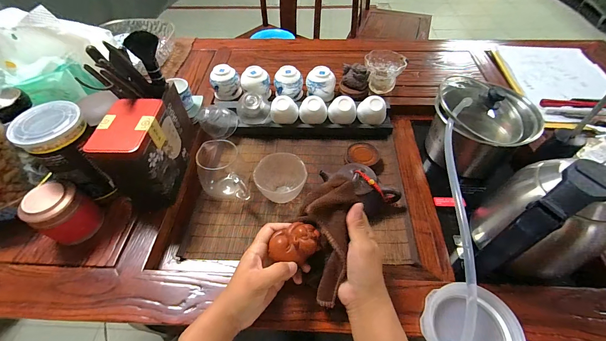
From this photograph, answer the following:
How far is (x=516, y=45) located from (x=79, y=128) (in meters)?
1.08

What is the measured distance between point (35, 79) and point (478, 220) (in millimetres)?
783

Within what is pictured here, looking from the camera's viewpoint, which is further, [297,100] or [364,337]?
[297,100]

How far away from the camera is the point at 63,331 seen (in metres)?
1.02

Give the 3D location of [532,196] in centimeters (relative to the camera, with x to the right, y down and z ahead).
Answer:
(30.3, 3.4, 37.1)

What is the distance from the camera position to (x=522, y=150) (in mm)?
500

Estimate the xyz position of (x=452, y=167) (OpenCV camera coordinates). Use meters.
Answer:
(0.214, -0.004, 0.403)

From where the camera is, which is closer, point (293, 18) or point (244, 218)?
point (244, 218)

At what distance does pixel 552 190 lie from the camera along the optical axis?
0.35 metres

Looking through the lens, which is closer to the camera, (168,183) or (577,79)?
(168,183)

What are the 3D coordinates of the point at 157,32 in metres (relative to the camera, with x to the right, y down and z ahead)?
(-0.431, -0.407, 0.830)

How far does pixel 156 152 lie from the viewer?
0.42 meters

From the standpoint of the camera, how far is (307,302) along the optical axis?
37.6 centimetres

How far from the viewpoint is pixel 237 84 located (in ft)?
2.14

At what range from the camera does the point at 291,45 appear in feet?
2.80

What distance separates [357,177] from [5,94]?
23.15 inches

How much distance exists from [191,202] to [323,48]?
1.923 feet

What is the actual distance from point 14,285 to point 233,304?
1.115 ft

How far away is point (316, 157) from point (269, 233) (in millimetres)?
260

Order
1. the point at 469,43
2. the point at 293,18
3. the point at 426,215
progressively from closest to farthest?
1. the point at 426,215
2. the point at 469,43
3. the point at 293,18

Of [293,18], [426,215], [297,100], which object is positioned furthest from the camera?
[293,18]

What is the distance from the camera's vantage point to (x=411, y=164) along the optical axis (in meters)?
0.56

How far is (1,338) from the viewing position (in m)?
1.02
